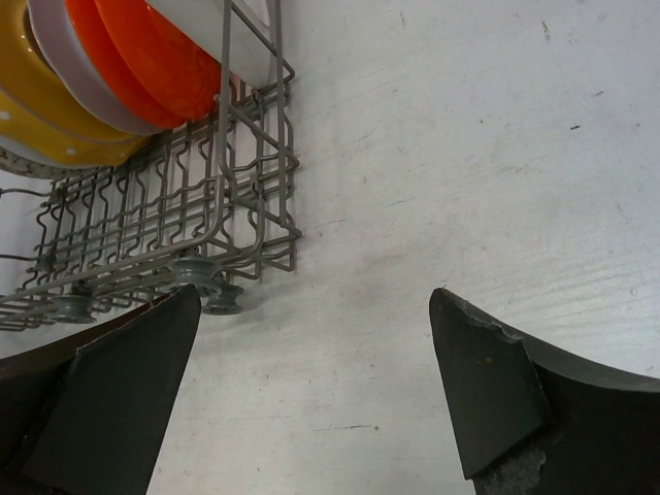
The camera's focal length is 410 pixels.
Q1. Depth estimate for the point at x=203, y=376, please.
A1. 30.8 cm

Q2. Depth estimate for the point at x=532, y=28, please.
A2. 24.7 cm

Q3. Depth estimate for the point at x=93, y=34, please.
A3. 27.1 cm

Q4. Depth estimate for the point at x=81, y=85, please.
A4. 31.1 cm

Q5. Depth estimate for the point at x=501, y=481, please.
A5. 9.0 cm

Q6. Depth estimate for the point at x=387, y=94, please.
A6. 29.0 cm

